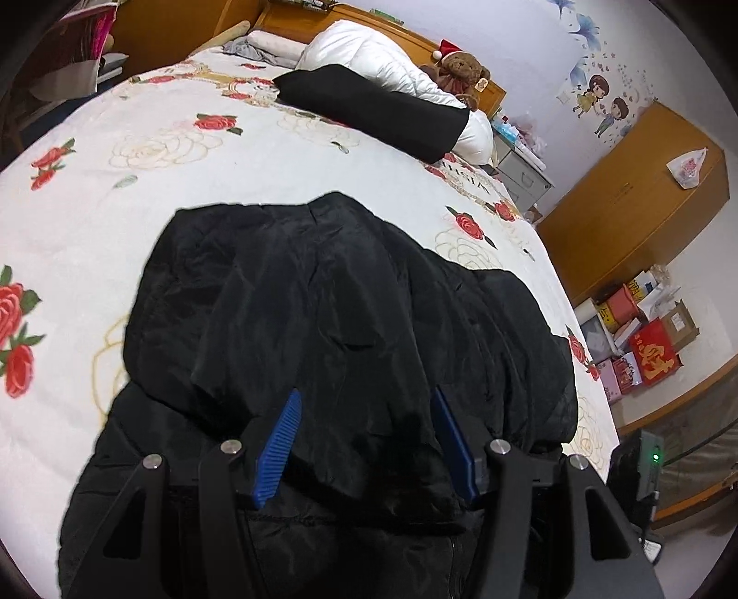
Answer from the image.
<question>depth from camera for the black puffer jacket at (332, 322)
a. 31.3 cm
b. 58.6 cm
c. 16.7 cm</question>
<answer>c.</answer>
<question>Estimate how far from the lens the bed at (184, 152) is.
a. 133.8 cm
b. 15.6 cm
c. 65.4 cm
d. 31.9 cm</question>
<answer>d.</answer>
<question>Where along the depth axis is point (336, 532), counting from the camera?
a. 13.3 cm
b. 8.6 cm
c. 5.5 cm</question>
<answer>a.</answer>
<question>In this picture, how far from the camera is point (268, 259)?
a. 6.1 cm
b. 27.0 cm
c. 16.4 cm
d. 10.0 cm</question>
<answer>c.</answer>
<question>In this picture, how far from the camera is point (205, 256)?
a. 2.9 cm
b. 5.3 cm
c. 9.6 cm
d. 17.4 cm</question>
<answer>d.</answer>
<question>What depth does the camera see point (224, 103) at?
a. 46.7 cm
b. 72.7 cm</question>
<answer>a.</answer>
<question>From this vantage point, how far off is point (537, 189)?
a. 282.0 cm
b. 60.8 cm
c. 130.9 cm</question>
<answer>c.</answer>
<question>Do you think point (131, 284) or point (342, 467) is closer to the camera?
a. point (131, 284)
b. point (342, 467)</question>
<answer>b.</answer>
